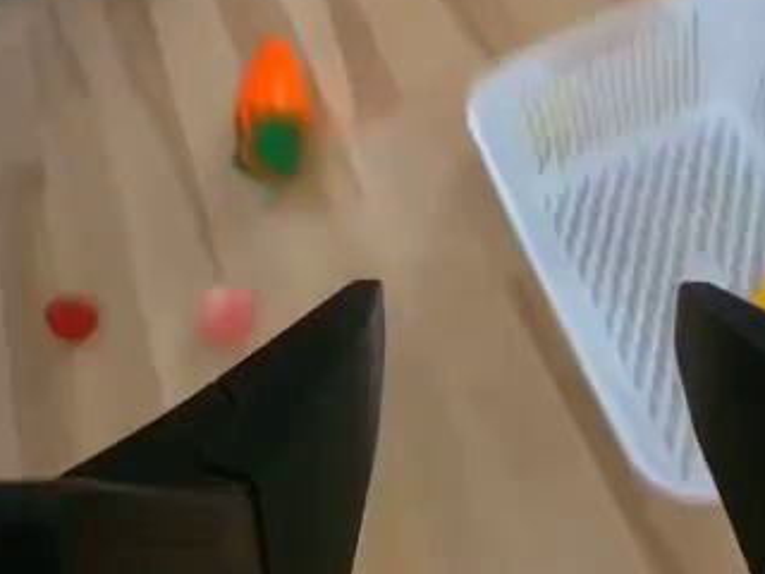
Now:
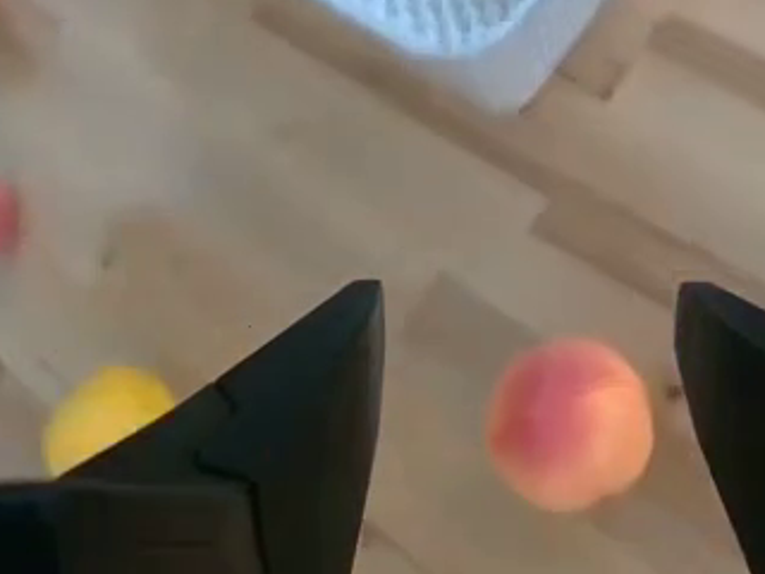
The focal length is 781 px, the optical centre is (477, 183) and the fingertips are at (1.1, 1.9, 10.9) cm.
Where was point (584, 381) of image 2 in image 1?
out of view
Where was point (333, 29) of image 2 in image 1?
[562, 336]
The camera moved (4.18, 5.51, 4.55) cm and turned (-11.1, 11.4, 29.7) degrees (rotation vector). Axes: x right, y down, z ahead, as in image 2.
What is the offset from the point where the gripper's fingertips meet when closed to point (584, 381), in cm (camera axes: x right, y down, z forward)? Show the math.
Same point in image 1: out of view, so can't triangulate
Estimated depth ~ 23.5 cm
Right of the camera = (x - centre x) * depth / focal length = (584 - 477) * 23.5 / 781 = 3.2 cm
Down from the camera = (y - centre y) * depth / focal length = (381 - 183) * 23.5 / 781 = 6.0 cm
From the fingertips = (right, down, depth) - fingertips = (3.2, 6.0, 23.5) - (1.1, 1.9, 10.9) = (2.1, 4.1, 12.6) cm
Is that point where the fingertips would close? no
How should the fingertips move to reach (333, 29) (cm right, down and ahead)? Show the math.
Same point in image 1: (562, 336)
Lens distortion: small
With the camera's turn undone = (562, 336) rotated by (11.1, -11.4, -29.7) degrees = (437, 167)
Disparity in y = 167 - 29 = 138 px
Pixels from centre = 167 - 183 = -16 px
Depth = (focal length * move down - pixels from centre * move ahead) / disparity = (781 * 5.51 - (-16) * 4.55) / 138 = (4303.31 - (-72.8)) / 138 = 4376.11 / 138 = 31.7 cm
Right of the camera = (x - centre x) * depth / focal length = (333 - 477) * 31.7 / 781 = -5.8 cm
Down from the camera = (y - centre y) * depth / focal length = (29 - 183) * 31.7 / 781 = -6.3 cm
From the fingertips = (right, down, depth) - fingertips = (-5.8, -6.3, 31.7) - (1.1, 1.9, 10.9) = (-6.9, -8.2, 20.8) cm
Is that point where the fingertips would close? no
